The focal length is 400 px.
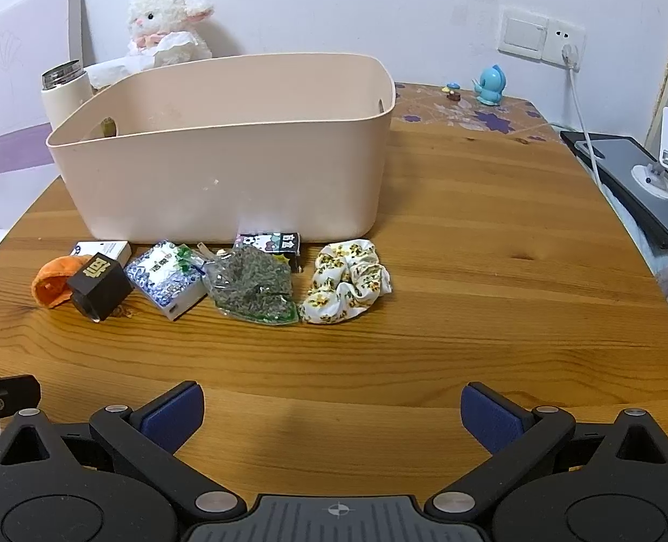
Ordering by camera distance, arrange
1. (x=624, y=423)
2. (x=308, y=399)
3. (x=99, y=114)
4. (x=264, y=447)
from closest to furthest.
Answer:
(x=624, y=423)
(x=264, y=447)
(x=308, y=399)
(x=99, y=114)

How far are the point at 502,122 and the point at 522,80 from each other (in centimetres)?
17.6

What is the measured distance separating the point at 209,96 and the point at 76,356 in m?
0.317

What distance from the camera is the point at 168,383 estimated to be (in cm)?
24.3

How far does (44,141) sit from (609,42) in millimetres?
1140

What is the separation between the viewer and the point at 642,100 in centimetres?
60.0

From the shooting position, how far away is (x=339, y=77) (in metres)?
0.403

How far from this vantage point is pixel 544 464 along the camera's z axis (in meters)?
0.068

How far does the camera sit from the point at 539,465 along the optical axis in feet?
0.217

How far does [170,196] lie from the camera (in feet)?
0.953

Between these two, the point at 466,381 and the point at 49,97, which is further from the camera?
the point at 49,97

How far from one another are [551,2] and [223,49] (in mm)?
602

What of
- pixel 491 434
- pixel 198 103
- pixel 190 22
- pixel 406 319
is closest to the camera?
pixel 491 434

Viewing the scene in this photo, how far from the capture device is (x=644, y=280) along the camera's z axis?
1.019 feet

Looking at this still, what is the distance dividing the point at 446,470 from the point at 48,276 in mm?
318

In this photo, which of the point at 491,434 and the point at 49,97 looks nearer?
the point at 491,434

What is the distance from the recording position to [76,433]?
0.075 meters

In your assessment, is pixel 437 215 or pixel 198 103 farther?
pixel 198 103

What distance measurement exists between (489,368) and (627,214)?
461mm

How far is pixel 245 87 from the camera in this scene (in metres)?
0.415

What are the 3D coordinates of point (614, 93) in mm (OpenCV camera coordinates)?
(559, -367, 608)

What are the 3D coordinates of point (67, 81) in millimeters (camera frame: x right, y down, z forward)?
(-312, -228, 358)

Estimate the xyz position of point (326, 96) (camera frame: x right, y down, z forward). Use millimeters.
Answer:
(-9, -195, 419)
